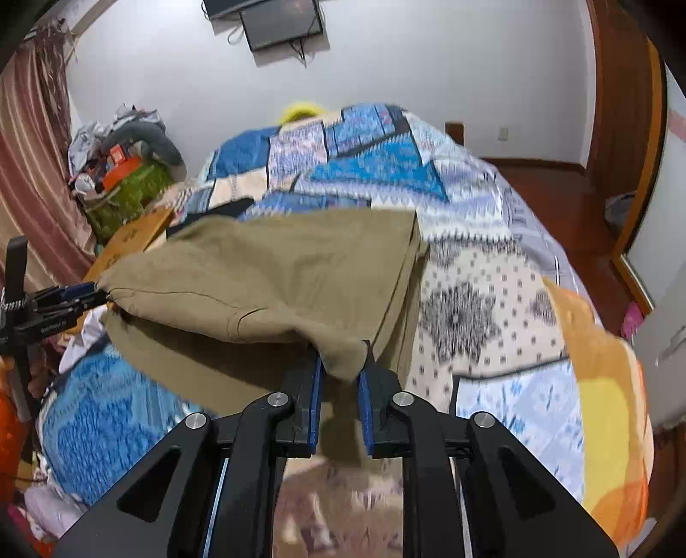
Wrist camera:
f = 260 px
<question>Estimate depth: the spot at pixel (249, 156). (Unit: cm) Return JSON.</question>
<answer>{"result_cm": 68.2}</answer>
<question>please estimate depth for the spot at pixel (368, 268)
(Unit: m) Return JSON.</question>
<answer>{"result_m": 0.248}</answer>
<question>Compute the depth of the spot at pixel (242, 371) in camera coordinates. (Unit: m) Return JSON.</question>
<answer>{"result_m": 0.157}</answer>
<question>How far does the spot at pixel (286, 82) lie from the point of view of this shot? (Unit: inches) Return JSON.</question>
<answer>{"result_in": 44.5}</answer>
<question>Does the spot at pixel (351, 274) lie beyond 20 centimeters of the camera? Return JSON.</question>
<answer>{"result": true}</answer>
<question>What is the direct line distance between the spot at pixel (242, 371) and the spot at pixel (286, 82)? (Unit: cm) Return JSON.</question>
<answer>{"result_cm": 153.4}</answer>
